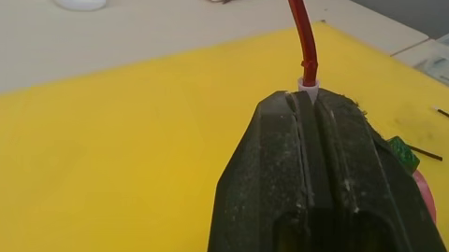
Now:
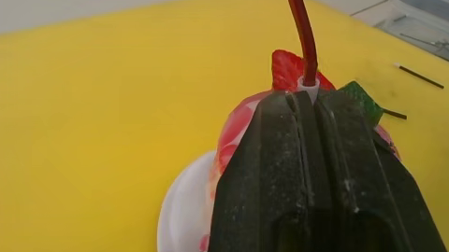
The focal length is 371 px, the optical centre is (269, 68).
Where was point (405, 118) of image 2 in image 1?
[441, 159]
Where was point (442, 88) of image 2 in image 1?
out of view
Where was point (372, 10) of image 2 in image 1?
[412, 50]
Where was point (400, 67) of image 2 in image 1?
[438, 110]
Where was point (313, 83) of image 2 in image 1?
on the gripper
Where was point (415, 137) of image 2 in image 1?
out of view
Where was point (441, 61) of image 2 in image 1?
out of view
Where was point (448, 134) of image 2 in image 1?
out of view
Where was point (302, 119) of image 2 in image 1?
on the gripper
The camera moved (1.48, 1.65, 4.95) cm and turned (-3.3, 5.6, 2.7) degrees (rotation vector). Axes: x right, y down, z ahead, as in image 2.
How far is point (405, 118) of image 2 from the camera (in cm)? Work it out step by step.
Match in image 1: (441, 159)
Lens distortion: small
Without the rotation = (441, 159) rotated by (3.3, -5.6, -2.7) degrees = (400, 127)
Disparity in y = 127 - 118 = 9 px, too small to triangulate
Depth ~ 30.8 cm
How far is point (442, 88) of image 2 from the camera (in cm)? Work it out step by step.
Match in image 1: out of view, so can't triangulate
Depth ~ 37.4 cm
